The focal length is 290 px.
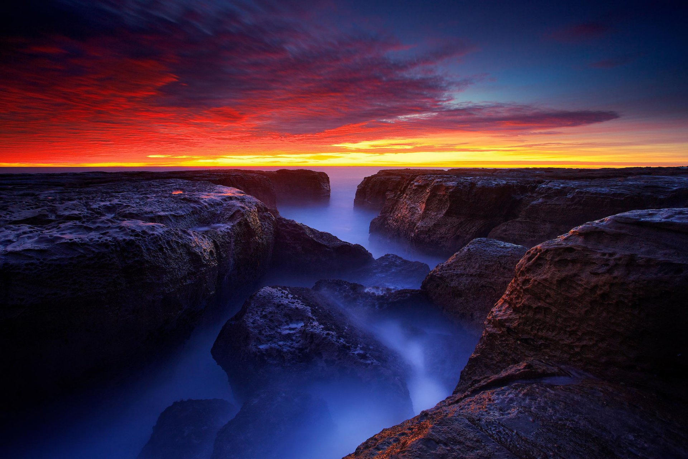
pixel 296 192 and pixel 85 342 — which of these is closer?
pixel 85 342

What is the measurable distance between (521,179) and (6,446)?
12.0 m

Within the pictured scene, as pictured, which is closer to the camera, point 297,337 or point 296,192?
point 297,337

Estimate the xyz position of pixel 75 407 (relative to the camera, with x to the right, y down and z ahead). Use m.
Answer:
(-3.10, 2.05, 3.35)

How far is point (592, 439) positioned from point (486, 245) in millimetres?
3872

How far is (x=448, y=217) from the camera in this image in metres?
8.55

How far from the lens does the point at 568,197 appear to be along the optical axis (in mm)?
7180

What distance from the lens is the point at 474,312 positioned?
4926 millimetres

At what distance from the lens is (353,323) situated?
201 inches

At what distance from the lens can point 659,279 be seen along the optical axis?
2.10m

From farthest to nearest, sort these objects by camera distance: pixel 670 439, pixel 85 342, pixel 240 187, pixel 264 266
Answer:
pixel 240 187, pixel 264 266, pixel 85 342, pixel 670 439

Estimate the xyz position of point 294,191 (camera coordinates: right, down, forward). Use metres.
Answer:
(-3.60, -2.72, 20.86)

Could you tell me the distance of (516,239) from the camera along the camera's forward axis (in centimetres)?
743

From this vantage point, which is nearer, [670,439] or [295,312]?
[670,439]

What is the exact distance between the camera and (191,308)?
4223mm

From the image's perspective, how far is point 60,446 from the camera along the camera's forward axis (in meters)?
3.33

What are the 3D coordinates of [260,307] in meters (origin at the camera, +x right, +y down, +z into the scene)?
(-1.37, 1.29, 4.78)

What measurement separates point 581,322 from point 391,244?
876cm

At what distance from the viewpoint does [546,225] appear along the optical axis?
729 cm

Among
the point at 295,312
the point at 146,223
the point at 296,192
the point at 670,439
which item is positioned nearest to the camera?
the point at 670,439

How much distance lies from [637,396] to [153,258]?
4743mm

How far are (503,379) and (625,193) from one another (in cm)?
677

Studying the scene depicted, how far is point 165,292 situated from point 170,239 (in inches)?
27.2
